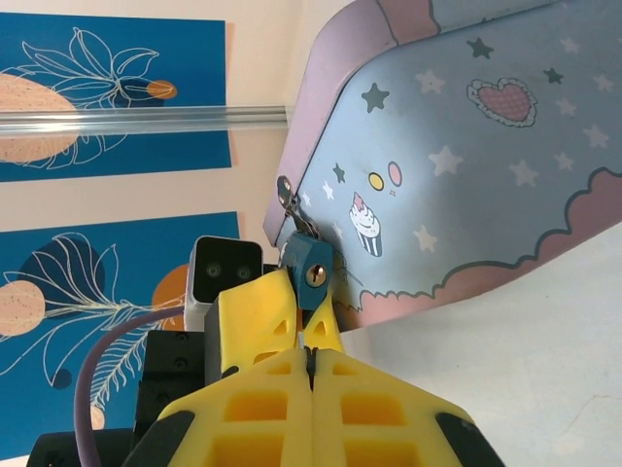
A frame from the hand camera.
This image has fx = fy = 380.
The estimated depth of the point at (34, 382) from the camera is 27.3in.
From the lens, the point at (131, 269) is about 30.7in away.
Between the point at (500, 330) and the point at (237, 293), the one that lies farther from the camera is the point at (500, 330).
From the look of it, the point at (611, 250) is 6.7in from the camera.
Going straight from the point at (57, 154) to the point at (500, 330) covers 35.8in.
In this image, the depth of the point at (210, 160) is roughly 34.6in.
From where the picture was taken, the point at (57, 154) is about 32.2in away.
